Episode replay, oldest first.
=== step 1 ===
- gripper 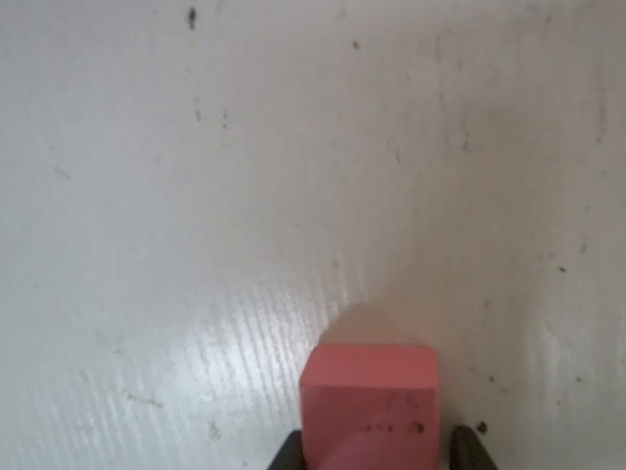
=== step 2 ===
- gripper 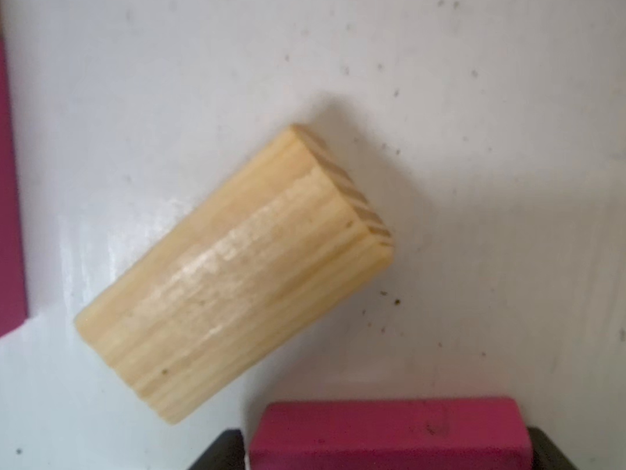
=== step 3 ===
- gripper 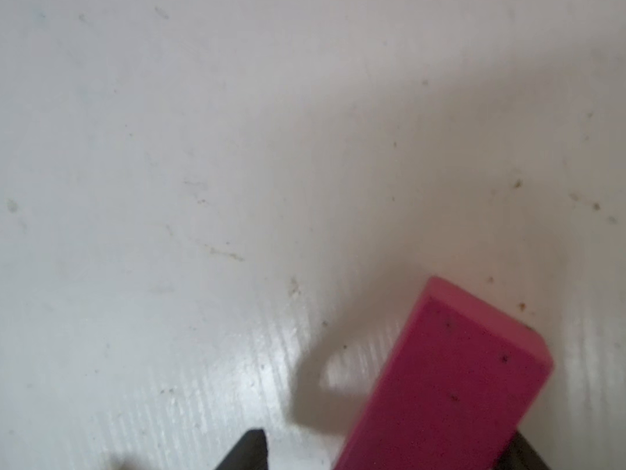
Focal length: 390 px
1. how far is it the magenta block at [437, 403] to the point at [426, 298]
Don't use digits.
Two centimetres
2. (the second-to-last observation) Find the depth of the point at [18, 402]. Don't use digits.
Twelve centimetres
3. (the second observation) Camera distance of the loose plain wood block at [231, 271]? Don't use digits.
Eight centimetres
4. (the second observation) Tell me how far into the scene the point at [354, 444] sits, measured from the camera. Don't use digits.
Eight centimetres
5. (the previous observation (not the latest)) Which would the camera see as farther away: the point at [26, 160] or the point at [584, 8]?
The point at [26, 160]
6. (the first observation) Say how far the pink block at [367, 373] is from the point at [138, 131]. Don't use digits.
Seven centimetres
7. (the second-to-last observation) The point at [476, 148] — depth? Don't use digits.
Eight centimetres
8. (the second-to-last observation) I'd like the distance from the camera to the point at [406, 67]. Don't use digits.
Eight centimetres
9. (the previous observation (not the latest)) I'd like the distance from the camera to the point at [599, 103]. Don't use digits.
Seven centimetres
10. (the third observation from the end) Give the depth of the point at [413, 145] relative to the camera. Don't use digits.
Nine centimetres
